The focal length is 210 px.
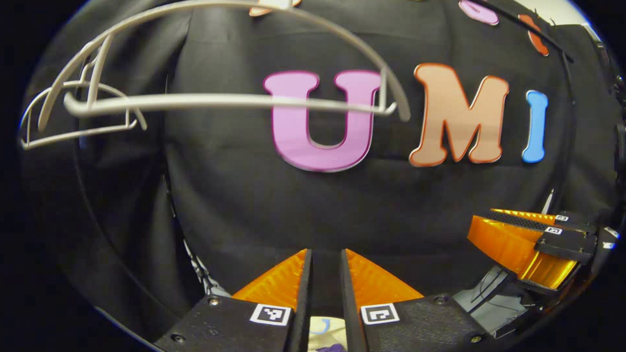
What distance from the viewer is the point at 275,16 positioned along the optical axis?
0.415 metres

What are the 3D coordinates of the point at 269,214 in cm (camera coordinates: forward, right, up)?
(60.9, -13.2, -13.4)

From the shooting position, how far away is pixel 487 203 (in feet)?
1.656

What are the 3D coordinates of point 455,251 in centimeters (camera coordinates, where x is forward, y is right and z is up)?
(54.4, 47.2, -30.6)

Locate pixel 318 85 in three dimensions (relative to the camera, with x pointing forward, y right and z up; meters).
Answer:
(0.471, 0.012, 0.253)

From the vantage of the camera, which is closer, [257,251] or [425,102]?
[425,102]

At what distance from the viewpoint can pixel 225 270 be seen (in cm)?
64.3

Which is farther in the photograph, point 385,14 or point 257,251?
point 257,251

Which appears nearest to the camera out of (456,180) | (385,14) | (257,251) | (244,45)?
(385,14)

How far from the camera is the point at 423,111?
0.434m

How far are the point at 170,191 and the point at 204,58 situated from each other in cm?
51.8

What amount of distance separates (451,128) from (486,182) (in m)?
0.271

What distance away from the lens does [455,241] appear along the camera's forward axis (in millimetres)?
545

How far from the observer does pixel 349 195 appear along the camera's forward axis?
1.927ft

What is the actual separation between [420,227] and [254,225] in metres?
0.514

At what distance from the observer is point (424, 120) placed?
1.468 ft

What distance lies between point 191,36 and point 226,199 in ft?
2.078

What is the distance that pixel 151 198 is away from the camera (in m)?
0.525

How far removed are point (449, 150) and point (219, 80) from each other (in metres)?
0.687

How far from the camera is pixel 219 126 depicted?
0.545 meters

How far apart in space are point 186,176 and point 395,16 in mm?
834

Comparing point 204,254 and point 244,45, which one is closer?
point 244,45

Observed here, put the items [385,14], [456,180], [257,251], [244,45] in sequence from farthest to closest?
[257,251], [456,180], [244,45], [385,14]
